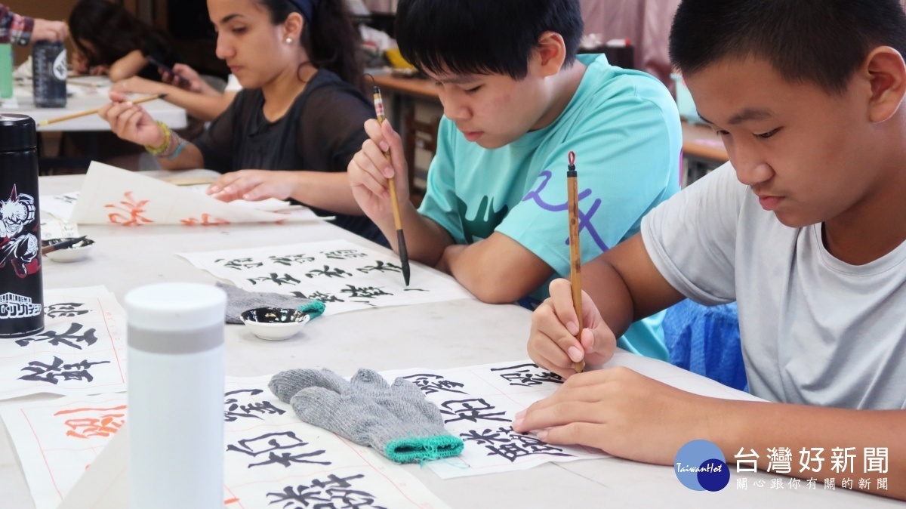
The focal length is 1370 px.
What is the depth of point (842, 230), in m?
1.47
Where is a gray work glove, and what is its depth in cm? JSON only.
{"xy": [368, 413], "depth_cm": 125.2}
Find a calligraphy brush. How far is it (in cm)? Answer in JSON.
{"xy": [575, 248], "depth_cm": 135.3}
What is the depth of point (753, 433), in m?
1.22
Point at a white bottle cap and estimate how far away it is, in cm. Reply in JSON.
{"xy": [175, 306], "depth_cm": 90.0}
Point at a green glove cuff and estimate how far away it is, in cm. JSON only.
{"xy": [423, 448], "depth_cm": 120.3}
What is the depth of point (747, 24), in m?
1.34
